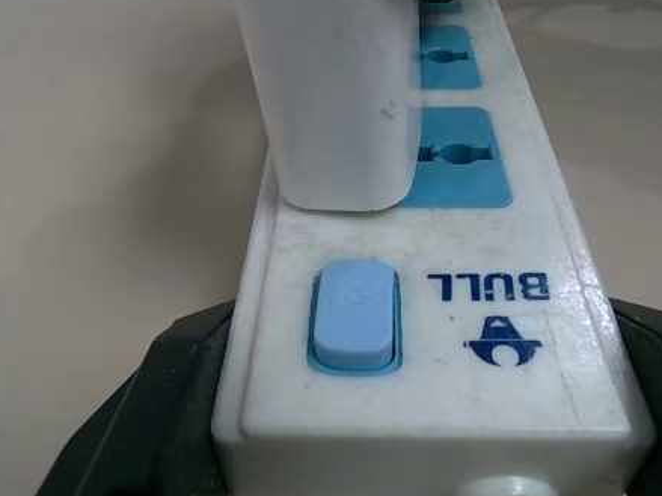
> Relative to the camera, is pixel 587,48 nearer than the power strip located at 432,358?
no
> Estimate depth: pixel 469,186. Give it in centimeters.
approximately 10.5 cm
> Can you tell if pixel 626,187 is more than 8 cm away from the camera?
yes
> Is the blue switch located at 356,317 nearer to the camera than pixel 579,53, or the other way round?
the blue switch located at 356,317
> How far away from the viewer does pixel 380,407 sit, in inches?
approximately 2.9 in
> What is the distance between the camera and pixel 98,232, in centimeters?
approximately 14.4 cm
